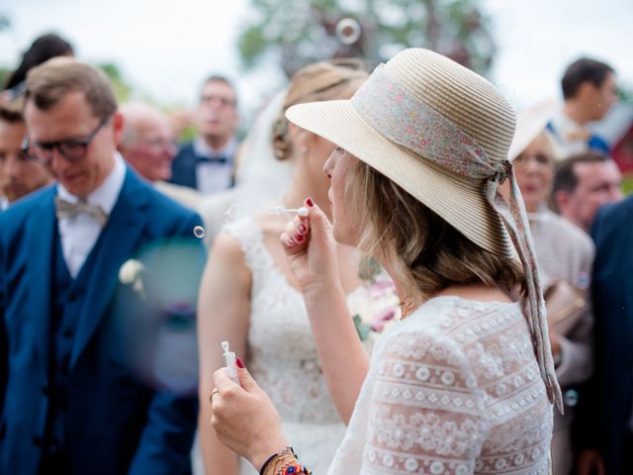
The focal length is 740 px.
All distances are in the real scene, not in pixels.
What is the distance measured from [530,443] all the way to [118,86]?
30.6 metres

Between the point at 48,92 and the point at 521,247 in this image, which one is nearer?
the point at 521,247

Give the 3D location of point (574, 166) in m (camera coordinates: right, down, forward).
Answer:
(1.89, -0.52, 5.43)

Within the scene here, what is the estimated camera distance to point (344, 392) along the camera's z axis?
2330mm

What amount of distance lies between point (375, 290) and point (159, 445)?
3.58 feet

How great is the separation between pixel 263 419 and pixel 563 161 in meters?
4.32

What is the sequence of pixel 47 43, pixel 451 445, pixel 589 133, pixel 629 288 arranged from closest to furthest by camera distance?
pixel 451 445 → pixel 629 288 → pixel 47 43 → pixel 589 133

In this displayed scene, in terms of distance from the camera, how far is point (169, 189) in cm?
593

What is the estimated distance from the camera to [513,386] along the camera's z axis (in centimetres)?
164

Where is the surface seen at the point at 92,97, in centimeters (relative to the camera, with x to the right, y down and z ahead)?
(-101, -63, 335)

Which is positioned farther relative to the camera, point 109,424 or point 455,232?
point 109,424

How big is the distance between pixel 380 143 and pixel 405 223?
203 millimetres

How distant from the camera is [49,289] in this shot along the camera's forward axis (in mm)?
3127

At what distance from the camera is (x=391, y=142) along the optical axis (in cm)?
181

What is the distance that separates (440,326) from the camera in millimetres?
1591

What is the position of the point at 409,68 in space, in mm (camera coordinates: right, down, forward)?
(227, -409, 1800)

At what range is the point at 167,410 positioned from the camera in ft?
10.2

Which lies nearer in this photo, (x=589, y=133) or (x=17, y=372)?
(x=17, y=372)

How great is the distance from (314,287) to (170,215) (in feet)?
3.83

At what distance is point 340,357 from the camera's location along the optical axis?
2346mm

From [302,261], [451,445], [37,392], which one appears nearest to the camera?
[451,445]

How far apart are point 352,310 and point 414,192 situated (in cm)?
132

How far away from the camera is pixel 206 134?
745cm
